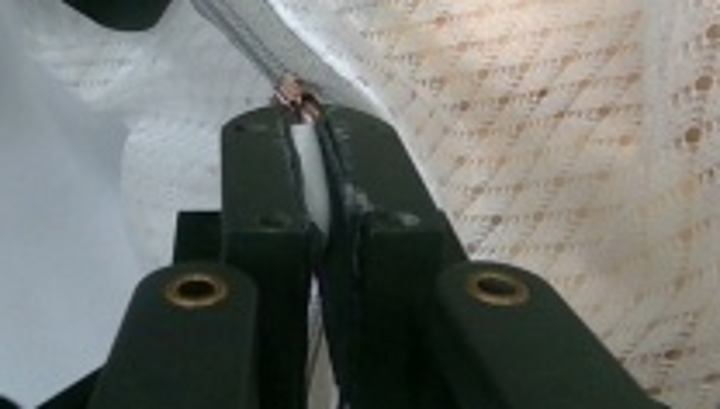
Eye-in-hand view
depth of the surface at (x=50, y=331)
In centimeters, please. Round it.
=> The surface at (x=50, y=331) sits about 21 centimeters away.
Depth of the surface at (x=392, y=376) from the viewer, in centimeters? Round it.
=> Around 8 centimeters.
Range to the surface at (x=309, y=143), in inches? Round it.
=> About 4 inches.
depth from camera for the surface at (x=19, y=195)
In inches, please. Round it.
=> I'd estimate 9 inches.
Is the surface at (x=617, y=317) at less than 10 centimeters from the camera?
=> No.
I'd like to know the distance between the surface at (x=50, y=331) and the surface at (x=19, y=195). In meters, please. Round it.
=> Around 0.05 meters, point to point.
